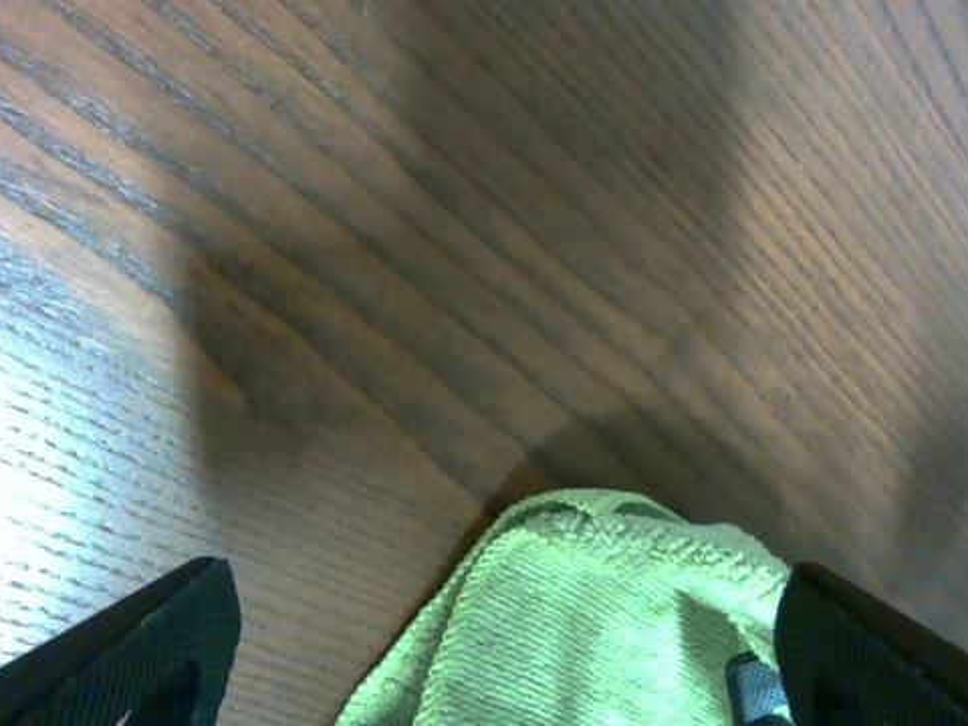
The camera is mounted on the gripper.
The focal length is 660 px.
In this wrist-cam shot, is the lime-green cloth near column 606, row 597 on the left or the right side of the fingers?
a. right b. left
a. right
Determine if the end effector, advanced 3 in along its pointing direction, would still be short of the lime-green cloth near column 606, row 597.
a. Yes b. No
b. No
Say whether I should move up or down, in my camera's view, to point at the lime-green cloth near column 606, row 597.
a. up b. down
b. down
